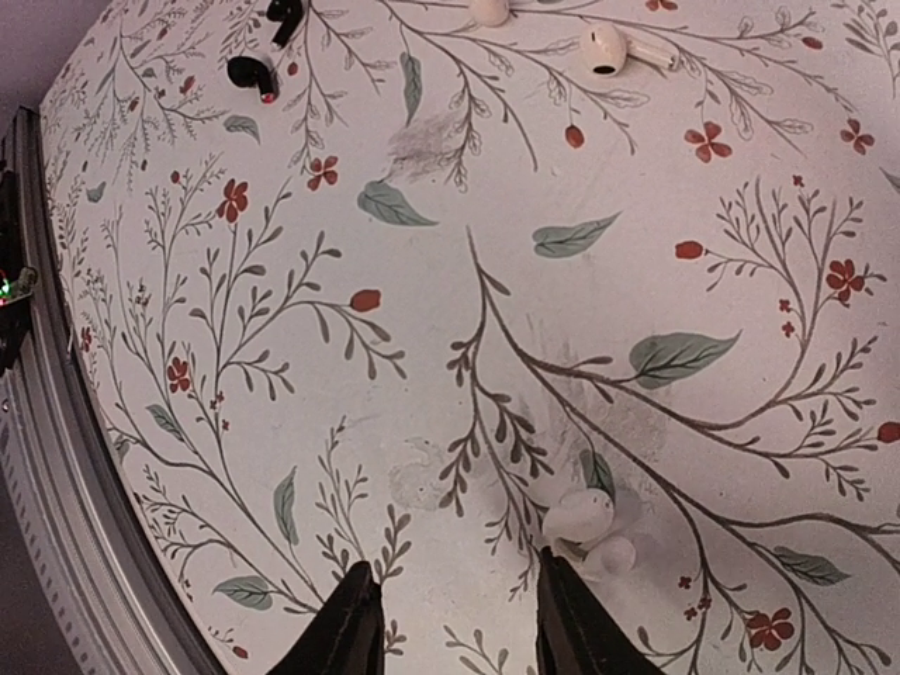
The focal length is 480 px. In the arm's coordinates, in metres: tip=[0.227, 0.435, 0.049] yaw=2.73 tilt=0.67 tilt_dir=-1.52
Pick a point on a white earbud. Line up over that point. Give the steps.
White earbud: at (588, 523)
Going straight down, the gripper lands at: (503, 533)
Error right in the picture ≈ 0.025 m
Error up in the picture ≈ 0.007 m
Picture right, in the arm's axes = (cos(yaw), sin(yaw)) = (cos(2.73), sin(2.73)) = (-0.916, 0.400)
Picture up, in the arm's axes = (-sin(yaw), cos(yaw)) = (-0.400, -0.916)
Move = error right × picture right + error up × picture up = 0.025 × (-0.916, 0.400) + 0.007 × (-0.400, -0.916) = (-0.026, 0.004) m
Goal = tip + move = (0.227, 0.435) + (-0.026, 0.004) = (0.201, 0.439) m
Distance to move = √((-0.026)² + 0.004²) = 0.026 m
Lined up before the move (within 0.02 m)? 0.026 ≥ 0.02, so no
